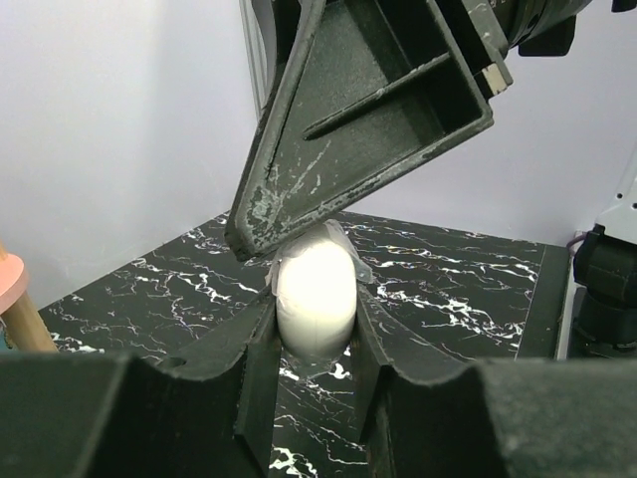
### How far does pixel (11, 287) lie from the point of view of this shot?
Its depth is about 34.4 centimetres.

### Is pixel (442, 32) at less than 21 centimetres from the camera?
Yes

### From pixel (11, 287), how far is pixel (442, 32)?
It comes to 40.2 centimetres.

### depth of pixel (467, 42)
Looks like 12.2 centimetres.

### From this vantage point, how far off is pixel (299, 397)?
44.8 centimetres, roughly.

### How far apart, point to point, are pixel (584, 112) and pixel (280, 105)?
Approximately 72.5 centimetres.

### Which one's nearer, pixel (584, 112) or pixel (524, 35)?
It's pixel (524, 35).

